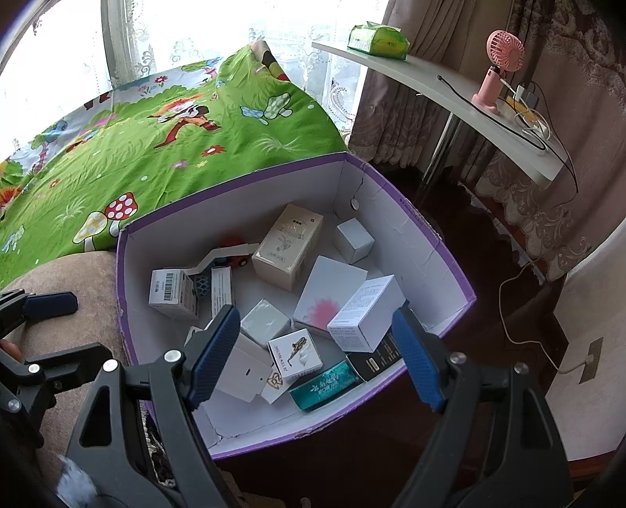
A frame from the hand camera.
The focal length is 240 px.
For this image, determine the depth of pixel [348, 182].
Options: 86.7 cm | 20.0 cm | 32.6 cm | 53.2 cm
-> 32.6 cm
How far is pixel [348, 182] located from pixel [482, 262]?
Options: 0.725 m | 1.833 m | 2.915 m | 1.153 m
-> 1.153 m
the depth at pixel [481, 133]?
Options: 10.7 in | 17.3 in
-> 10.7 in
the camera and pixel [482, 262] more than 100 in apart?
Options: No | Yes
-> No
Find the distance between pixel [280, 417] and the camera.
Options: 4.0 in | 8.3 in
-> 8.3 in
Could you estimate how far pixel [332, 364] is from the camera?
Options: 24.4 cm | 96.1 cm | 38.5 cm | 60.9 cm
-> 24.4 cm
